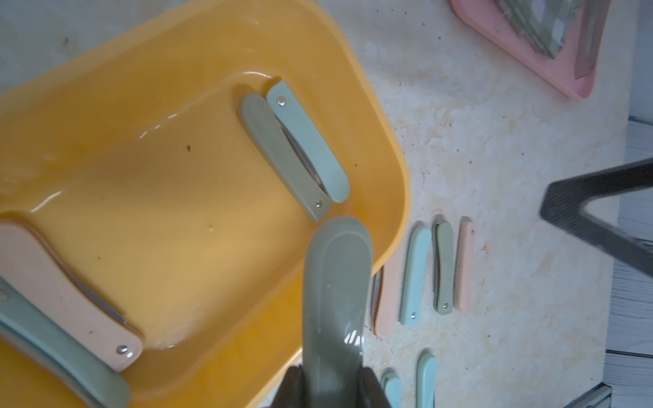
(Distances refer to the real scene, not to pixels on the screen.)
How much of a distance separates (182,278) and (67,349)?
65 mm

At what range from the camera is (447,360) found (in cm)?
30.4

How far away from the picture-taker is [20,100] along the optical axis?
0.305 ft

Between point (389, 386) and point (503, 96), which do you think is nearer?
point (389, 386)

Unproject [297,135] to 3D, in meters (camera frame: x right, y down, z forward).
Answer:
(-0.023, -0.050, 0.206)

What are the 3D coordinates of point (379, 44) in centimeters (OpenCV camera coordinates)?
(4.9, -13.7, 25.1)

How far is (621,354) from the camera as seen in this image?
0.546 metres

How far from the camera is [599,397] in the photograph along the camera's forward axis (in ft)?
1.683

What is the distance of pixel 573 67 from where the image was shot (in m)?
0.406

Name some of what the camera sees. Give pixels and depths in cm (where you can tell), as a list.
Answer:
- olive-green folded fruit knife (337, 282)
- pink knife (54, 286): 13.6 cm
- yellow-orange storage box (163, 182): 16.7 cm

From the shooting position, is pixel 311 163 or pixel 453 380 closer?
pixel 311 163

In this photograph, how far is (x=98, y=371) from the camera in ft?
0.465

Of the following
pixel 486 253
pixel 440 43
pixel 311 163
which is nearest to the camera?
pixel 311 163

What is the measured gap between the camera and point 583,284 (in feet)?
1.531

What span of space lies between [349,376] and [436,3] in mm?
334

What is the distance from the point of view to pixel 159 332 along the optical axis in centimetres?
16.5

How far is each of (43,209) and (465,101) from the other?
37.4 cm

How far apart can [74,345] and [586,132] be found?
2.222ft
